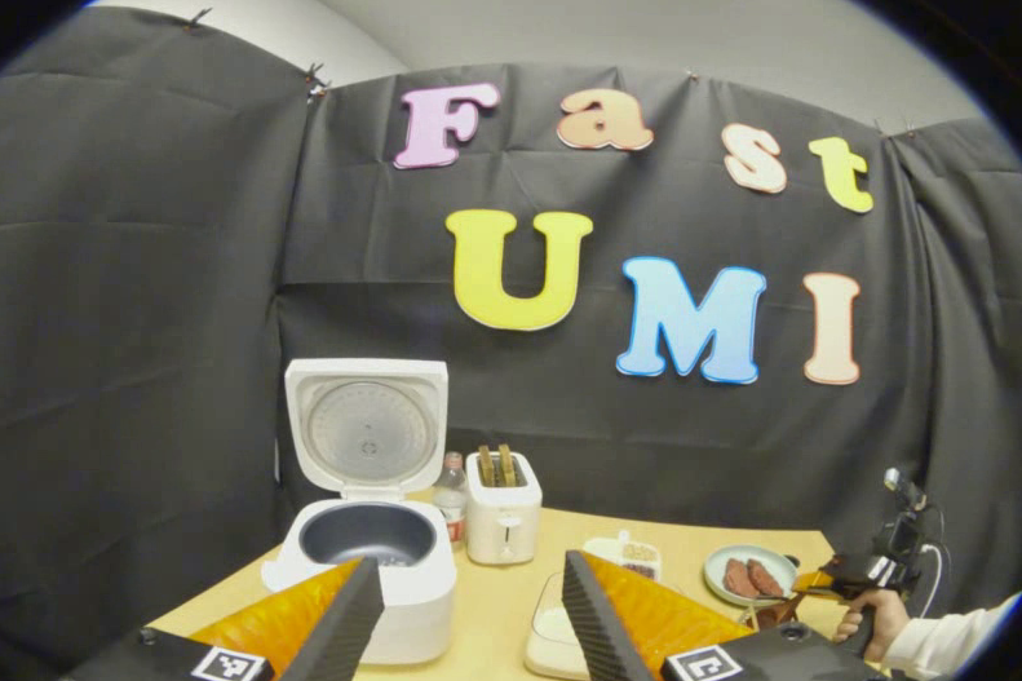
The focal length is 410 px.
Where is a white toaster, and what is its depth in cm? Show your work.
Location: (503, 517)
Opposite edges: (465, 505), (542, 505)
Size in pixels = 542 - 465 = 77 px
Physical size ≈ 14.3 cm
Distance from the camera = focal length × physical size / size in pixels = 410 × 14.3 / 77 = 76.1 cm
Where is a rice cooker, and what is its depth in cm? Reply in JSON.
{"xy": [415, 598], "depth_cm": 41.0}
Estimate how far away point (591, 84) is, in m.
0.851
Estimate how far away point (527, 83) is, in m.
0.906
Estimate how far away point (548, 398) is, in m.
1.024
